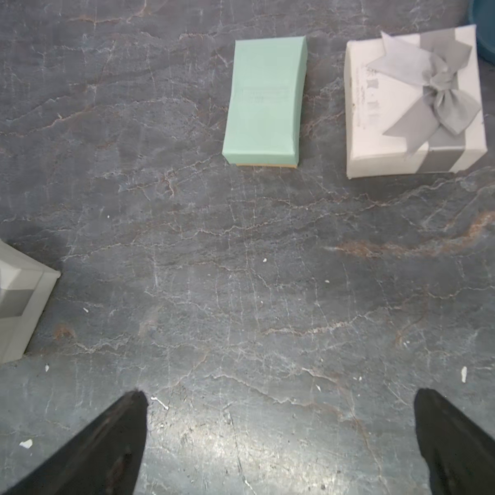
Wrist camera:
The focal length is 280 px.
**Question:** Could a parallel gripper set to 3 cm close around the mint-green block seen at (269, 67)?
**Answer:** No

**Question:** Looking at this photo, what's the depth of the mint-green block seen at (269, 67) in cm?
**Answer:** 18.7 cm

